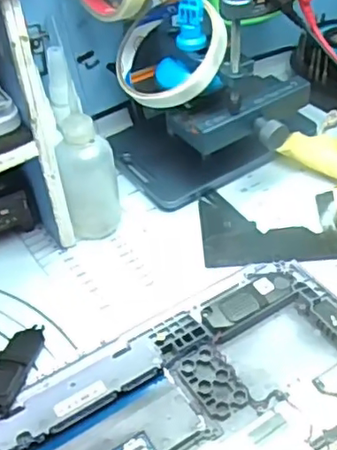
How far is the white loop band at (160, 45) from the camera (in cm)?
43.1
